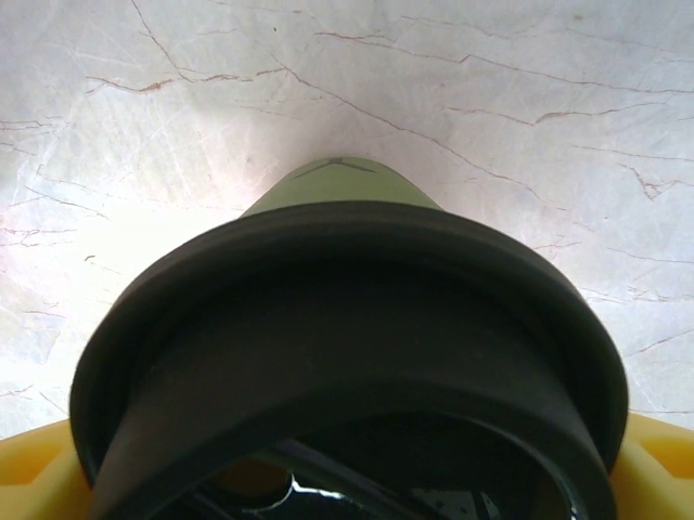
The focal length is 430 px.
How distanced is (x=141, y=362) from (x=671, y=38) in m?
0.18

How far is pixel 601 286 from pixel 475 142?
0.287ft

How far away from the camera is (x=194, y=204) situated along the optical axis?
0.17m

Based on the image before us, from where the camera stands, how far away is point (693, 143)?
15.4 centimetres

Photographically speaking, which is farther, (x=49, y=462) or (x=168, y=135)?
(x=168, y=135)

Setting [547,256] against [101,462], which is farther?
[547,256]

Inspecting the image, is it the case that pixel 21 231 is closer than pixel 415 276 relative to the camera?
No

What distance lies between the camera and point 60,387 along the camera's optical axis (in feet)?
0.69

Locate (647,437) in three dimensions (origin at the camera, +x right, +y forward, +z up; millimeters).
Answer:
(48, 67, -28)

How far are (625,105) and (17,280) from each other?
251 millimetres

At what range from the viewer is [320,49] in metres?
0.14

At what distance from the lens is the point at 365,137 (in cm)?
15.4

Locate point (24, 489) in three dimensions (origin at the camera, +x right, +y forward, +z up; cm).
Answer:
(-4.5, 6.0, -3.3)

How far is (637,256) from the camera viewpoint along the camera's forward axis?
0.576 ft

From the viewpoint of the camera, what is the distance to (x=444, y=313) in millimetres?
53

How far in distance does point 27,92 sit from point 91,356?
0.14 metres

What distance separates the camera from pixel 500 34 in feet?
0.46
